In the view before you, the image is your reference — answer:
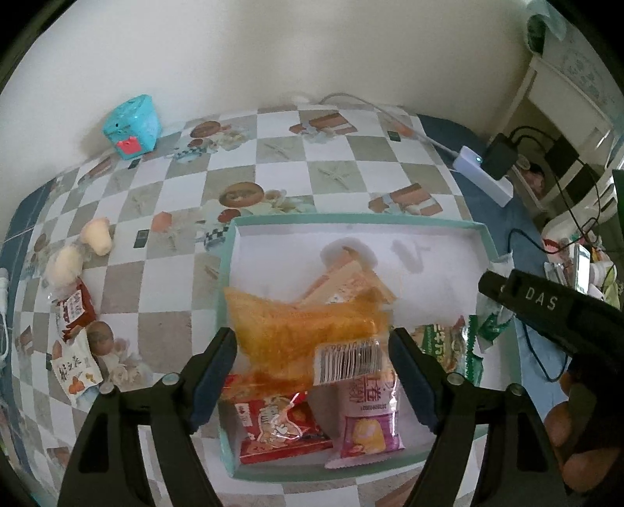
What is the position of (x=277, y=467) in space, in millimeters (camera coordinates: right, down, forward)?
(-29, 170, 151)

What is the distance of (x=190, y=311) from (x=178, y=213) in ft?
0.395

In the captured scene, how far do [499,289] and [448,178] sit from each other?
23.9 cm

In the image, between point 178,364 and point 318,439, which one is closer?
point 318,439

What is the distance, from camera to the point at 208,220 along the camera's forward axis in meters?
0.246

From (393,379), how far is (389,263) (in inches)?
4.64

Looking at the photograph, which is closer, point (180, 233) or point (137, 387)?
point (137, 387)

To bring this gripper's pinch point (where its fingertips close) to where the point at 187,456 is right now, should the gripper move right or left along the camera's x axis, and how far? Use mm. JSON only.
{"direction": "left", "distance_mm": 31}

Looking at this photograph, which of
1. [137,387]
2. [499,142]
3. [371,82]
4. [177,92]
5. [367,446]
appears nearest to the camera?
[367,446]

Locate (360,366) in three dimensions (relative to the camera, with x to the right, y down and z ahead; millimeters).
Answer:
(28, 54, 124)

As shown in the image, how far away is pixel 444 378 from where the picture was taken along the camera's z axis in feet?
0.225

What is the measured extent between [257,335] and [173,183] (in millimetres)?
256

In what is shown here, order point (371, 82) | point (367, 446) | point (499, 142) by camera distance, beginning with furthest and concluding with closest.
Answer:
1. point (371, 82)
2. point (499, 142)
3. point (367, 446)

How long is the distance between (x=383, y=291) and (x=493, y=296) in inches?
3.62

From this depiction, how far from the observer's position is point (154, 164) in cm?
28.3

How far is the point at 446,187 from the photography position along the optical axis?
289 mm

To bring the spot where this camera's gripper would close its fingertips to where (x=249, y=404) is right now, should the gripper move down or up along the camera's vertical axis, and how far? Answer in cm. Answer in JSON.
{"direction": "down", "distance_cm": 5.7}

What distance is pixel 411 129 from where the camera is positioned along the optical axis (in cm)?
32.2

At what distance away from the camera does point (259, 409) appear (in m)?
0.139

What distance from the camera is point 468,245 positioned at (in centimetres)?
25.1

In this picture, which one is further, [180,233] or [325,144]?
[325,144]

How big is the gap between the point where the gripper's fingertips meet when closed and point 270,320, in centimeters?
2.3

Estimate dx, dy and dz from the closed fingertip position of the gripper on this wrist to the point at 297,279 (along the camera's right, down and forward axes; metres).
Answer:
(-0.012, -0.024, 0.090)

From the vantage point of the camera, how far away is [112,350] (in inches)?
7.04

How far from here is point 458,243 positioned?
251 millimetres

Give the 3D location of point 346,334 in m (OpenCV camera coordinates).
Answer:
(0.019, 0.035, 0.125)

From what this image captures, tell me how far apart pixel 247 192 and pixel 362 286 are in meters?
0.174
